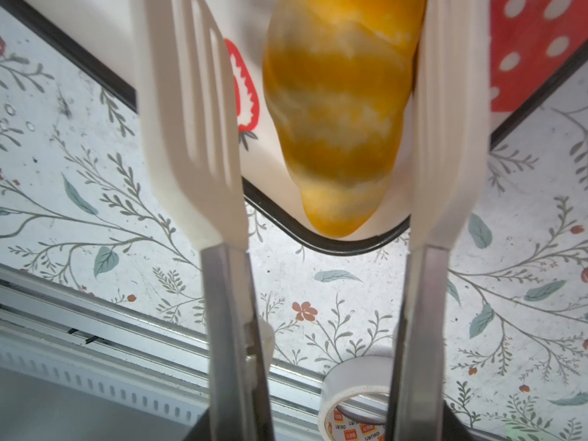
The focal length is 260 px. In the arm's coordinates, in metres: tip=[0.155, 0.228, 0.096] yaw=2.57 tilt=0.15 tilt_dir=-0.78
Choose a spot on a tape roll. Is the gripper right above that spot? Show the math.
Tape roll: at (360, 376)
Going straight down, the gripper lands at: (345, 256)
Offset right in the picture ≈ 0.014 m
Offset up in the picture ≈ -0.087 m
Picture right, in the arm's axes = (cos(yaw), sin(yaw)) = (cos(2.57), sin(2.57)) = (-0.841, 0.541)
Picture up, in the arm's axes = (-sin(yaw), cos(yaw)) = (-0.541, -0.841)
Move = offset right × picture right + offset up × picture up = 0.014 × (-0.841, 0.541) + (-0.087) × (-0.541, -0.841) = (0.035, 0.081) m
New position = tip + move = (0.155, 0.228) + (0.035, 0.081) = (0.190, 0.309) m
Distance to move = √(0.035² + 0.081²) = 0.088 m
Lined up (within 0.02 m)? 0.088 ≥ 0.02, so no
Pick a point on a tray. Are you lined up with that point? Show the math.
Tray: at (527, 25)
Going straight down, the gripper lands at: (345, 256)
Offset right in the picture ≈ 0.071 m
Offset up in the picture ≈ 0.111 m
Picture right, in the arm's axes = (cos(yaw), sin(yaw)) = (cos(2.57), sin(2.57)) = (-0.841, 0.541)
Picture up, in the arm's axes = (-sin(yaw), cos(yaw)) = (-0.541, -0.841)
Move = offset right × picture right + offset up × picture up = 0.071 × (-0.841, 0.541) + 0.111 × (-0.541, -0.841) = (-0.120, -0.055) m
New position = tip + move = (0.155, 0.228) + (-0.120, -0.055) = (0.035, 0.173) m
Distance to move = √((-0.120)² + (-0.055)²) = 0.132 m
Lined up (within 0.02 m)? 0.132 ≥ 0.02, so no
